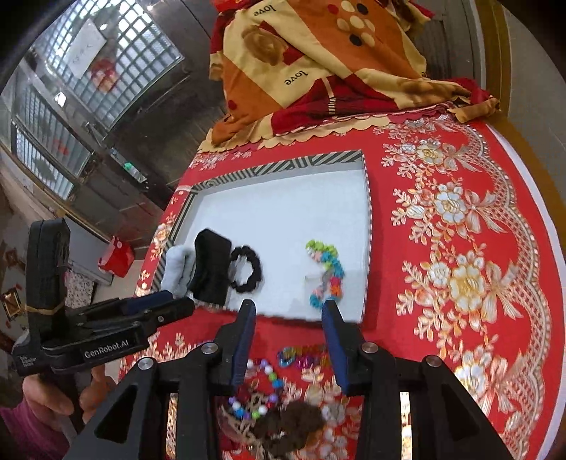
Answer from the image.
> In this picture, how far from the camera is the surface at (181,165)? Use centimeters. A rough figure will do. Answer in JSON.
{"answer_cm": 96}
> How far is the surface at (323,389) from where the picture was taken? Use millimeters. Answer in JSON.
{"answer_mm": 188}
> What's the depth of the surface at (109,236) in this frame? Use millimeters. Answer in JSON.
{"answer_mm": 1986}
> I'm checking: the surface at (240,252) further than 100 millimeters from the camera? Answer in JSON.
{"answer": true}
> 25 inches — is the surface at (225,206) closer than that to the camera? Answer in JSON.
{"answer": true}
